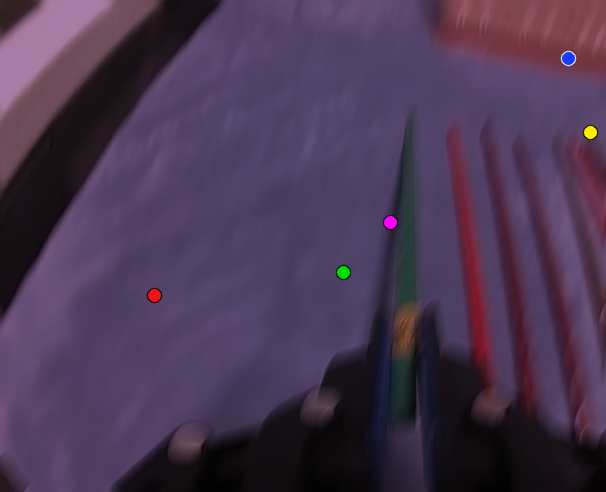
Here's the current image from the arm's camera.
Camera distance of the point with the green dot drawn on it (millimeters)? 223
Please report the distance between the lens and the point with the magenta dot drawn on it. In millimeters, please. 238
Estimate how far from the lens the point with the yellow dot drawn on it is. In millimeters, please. 275
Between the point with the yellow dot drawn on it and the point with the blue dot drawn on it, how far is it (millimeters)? 94
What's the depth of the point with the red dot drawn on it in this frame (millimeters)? 224
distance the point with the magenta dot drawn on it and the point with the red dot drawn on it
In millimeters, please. 136
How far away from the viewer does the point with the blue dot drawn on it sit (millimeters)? 313
